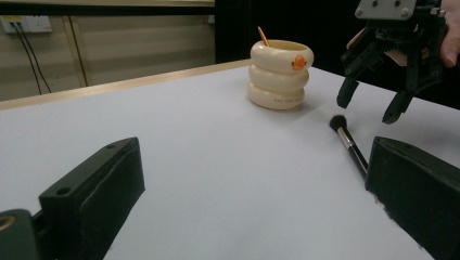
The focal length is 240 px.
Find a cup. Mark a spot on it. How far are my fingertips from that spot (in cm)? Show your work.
Where the fingertips would meet: pixel (251, 144), depth ≈ 11.2 cm
Cup: pixel (283, 60), depth ≈ 34.6 cm
Ahead = object depth − fingertip depth = 34.6 − 11.2 = 23.4 cm
Right of the fingertips ≈ 7.0 cm
Down from the fingertips ≈ -11.0 cm
Straight-line distance = √(ahead² + right² + down²) = √(23.4² + 7.0² + (-11.0)²) = 26.8 cm
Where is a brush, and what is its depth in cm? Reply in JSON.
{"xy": [337, 122], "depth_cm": 34.4}
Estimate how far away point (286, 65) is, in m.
0.348
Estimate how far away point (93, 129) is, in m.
0.306
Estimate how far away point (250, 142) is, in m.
0.307
